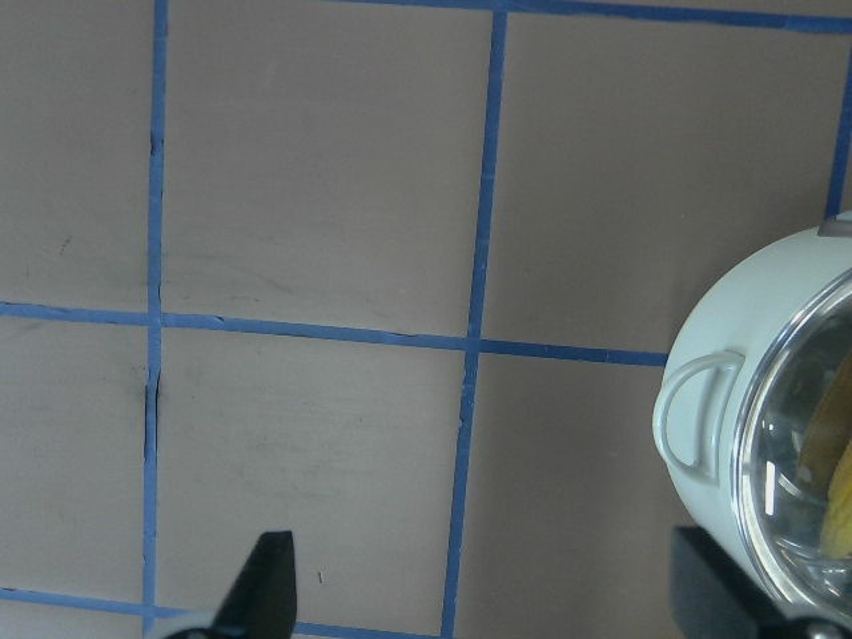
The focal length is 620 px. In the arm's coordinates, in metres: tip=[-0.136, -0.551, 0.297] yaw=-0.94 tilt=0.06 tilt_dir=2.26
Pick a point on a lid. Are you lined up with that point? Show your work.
Lid: at (791, 482)
Where the gripper would land: (471, 355)
Offset right in the picture: about 0.207 m
Offset up in the picture: about -0.076 m
Picture right, in the arm's axes = (cos(yaw), sin(yaw)) = (cos(-0.94), sin(-0.94)) = (0.590, -0.808)
Picture up, in the arm's axes = (-sin(yaw), cos(yaw)) = (0.808, 0.590)
Move = offset right * picture right + offset up * picture up = 0.207 * (0.590, -0.808) + (-0.076) * (0.808, 0.590) = (0.061, -0.212) m
Target = tip + move = (-0.136, -0.551) + (0.061, -0.212) = (-0.075, -0.763) m
Distance to move = sqrt(0.061^2 + (-0.212)^2) = 0.221 m
Lined up (within 0.02 m)? 0.221 >= 0.02, so no
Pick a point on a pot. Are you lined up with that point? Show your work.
Pot: at (752, 412)
Where the gripper would land: (471, 355)
Offset right in the picture: about 0.140 m
Offset up in the picture: about -0.006 m
Picture right, in the arm's axes = (cos(yaw), sin(yaw)) = (cos(-0.94), sin(-0.94)) = (0.590, -0.808)
Picture up, in the arm's axes = (-sin(yaw), cos(yaw)) = (0.808, 0.590)
Move = offset right * picture right + offset up * picture up = 0.140 * (0.590, -0.808) + (-0.006) * (0.808, 0.590) = (0.078, -0.117) m
Target = tip + move = (-0.136, -0.551) + (0.078, -0.117) = (-0.058, -0.668) m
Distance to move = sqrt(0.078^2 + (-0.117)^2) = 0.141 m
Lined up (within 0.02 m)? 0.141 >= 0.02, so no
